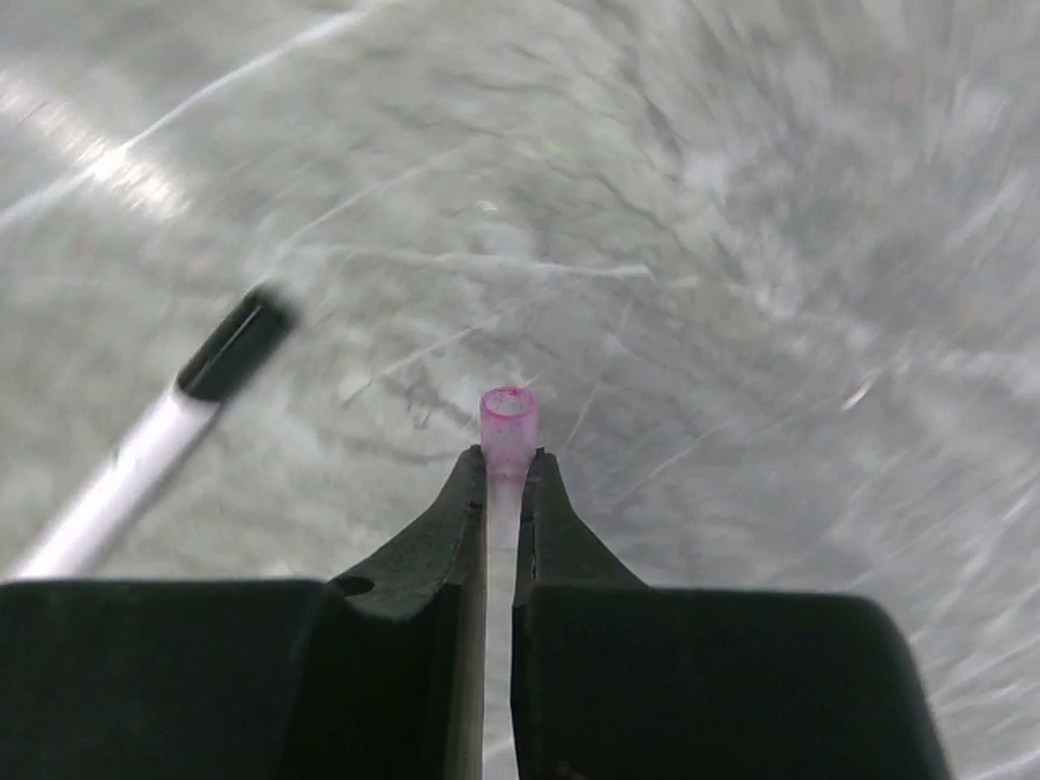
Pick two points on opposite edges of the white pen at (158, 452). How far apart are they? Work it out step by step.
Real span: about 1.4 cm
Opposite edges: (131, 429), (176, 467)
Span in pixels = sqrt((176 - 131)^2 + (467 - 429)^2) = 59 px
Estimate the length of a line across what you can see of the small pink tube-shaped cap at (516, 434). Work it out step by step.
Real span: about 1.2 cm
Opposite edges: (481, 434), (537, 434)
Span in pixels = 537 - 481 = 56 px
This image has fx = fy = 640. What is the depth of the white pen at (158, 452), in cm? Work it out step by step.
Distance = focal length * real span / span in pixels = 640 * 1.4 / 59 = 15.2 cm
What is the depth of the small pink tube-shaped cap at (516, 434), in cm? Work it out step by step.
Distance = focal length * real span / span in pixels = 640 * 1.2 / 56 = 13.7 cm
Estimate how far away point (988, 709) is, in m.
0.277
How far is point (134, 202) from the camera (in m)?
0.143
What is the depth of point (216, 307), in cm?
15.4
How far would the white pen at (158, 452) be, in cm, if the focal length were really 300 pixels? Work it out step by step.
Distance = focal length * real span / span in pixels = 300 * 1.4 / 59 = 7.1 cm
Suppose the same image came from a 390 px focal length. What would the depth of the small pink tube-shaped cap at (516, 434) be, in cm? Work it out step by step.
Distance = focal length * real span / span in pixels = 390 * 1.2 / 56 = 8.4 cm
